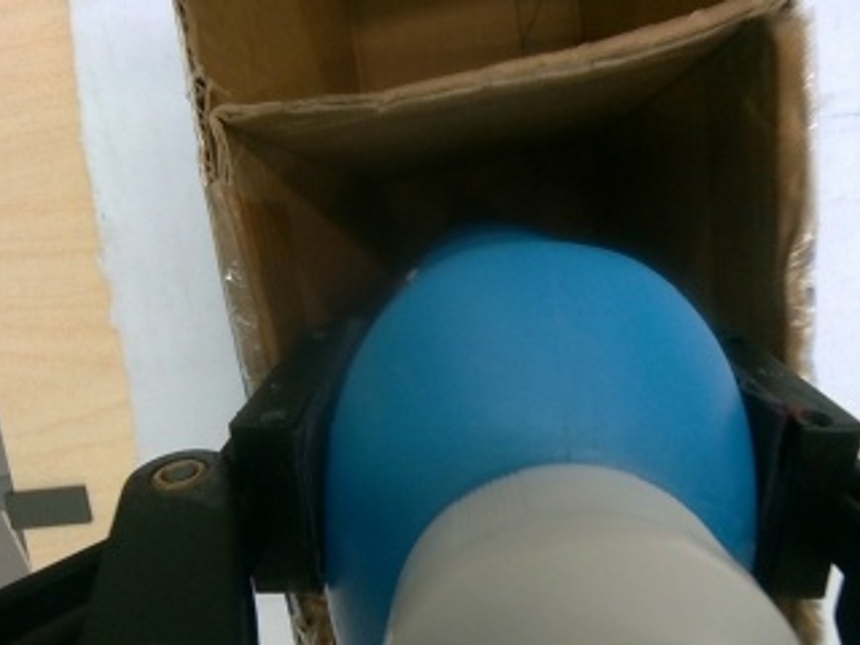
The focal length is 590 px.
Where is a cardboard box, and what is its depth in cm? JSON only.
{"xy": [374, 103], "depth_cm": 9.7}
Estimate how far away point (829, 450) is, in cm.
7.1
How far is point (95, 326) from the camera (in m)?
0.292
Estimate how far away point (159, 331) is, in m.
0.280
